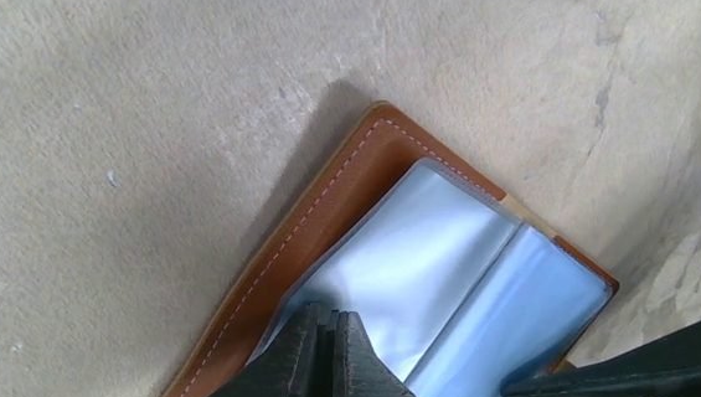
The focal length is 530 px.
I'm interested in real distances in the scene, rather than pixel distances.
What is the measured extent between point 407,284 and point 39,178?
10.1 centimetres

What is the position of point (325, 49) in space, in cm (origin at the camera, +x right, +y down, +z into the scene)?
(-0.6, -3.4, 12.5)

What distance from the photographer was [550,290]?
0.630 ft

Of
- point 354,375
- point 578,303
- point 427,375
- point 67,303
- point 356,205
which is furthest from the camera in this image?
point 578,303

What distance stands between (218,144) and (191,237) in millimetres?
24

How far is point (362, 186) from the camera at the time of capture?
0.465ft

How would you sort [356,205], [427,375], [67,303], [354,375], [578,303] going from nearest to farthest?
[354,375] < [67,303] < [356,205] < [427,375] < [578,303]

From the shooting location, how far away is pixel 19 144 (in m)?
0.104

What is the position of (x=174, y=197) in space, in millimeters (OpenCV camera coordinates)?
(-40, 0, 123)

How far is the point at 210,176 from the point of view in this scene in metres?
0.125

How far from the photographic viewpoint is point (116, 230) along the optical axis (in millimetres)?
119

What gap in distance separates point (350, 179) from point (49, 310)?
0.253 ft

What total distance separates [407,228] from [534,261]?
0.057 metres

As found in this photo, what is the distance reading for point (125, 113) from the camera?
0.363 feet

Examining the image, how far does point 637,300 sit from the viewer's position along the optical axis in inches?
9.80

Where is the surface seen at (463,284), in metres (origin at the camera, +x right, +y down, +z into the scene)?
(0.037, 0.028, 0.172)

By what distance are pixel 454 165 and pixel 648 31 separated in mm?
83

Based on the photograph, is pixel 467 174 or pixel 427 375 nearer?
pixel 467 174

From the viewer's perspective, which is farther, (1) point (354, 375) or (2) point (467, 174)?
(2) point (467, 174)

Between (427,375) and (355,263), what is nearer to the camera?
(355,263)

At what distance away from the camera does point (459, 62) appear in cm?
14.4

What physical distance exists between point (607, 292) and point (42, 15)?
20.5cm

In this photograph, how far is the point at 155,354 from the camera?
0.137 metres
